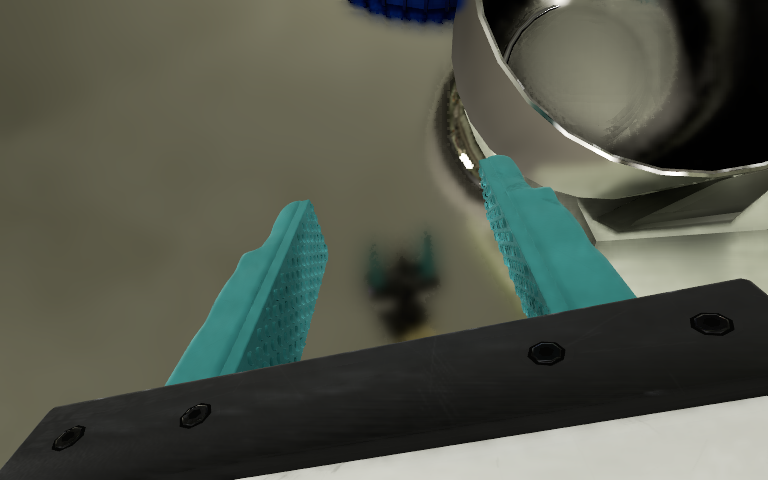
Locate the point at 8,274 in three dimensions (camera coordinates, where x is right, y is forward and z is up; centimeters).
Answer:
(-32.2, 43.4, -3.0)

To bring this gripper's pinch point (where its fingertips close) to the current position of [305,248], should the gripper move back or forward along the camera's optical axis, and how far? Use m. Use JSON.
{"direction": "back", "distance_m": 0.023}

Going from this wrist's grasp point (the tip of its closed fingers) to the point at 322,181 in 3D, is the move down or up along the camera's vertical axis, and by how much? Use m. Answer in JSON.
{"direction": "up", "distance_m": 0.038}

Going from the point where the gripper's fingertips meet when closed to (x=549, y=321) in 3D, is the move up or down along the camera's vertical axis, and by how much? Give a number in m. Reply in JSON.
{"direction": "down", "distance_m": 0.023}

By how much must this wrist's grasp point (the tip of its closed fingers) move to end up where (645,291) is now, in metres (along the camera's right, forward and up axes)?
(0.157, 0.129, -0.043)

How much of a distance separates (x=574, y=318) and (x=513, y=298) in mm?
358

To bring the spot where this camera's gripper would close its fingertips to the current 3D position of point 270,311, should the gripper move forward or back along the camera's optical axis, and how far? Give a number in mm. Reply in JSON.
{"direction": "back", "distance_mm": 63}

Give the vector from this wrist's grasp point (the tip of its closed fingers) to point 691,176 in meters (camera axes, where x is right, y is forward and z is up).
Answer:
(0.131, 0.039, 0.017)

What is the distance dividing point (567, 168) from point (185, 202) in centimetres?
31.2

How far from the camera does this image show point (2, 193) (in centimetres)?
43.6

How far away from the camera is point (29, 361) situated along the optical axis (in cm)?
43.1

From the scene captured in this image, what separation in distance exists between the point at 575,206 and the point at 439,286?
4.89 inches

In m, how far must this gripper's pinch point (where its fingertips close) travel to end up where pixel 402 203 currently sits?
0.240

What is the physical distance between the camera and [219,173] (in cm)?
43.0

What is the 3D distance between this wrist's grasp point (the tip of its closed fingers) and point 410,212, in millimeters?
239

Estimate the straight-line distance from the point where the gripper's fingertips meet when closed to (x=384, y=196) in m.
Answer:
0.241

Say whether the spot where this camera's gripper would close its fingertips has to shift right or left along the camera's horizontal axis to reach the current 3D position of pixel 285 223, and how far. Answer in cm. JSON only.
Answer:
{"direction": "left", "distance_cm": 3.8}

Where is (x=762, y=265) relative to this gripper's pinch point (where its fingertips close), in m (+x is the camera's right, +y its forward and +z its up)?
(0.148, 0.019, -0.022)

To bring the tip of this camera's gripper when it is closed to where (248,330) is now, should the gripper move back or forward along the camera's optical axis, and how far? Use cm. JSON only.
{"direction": "back", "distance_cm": 7.3}

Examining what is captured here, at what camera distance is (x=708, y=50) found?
35.9cm
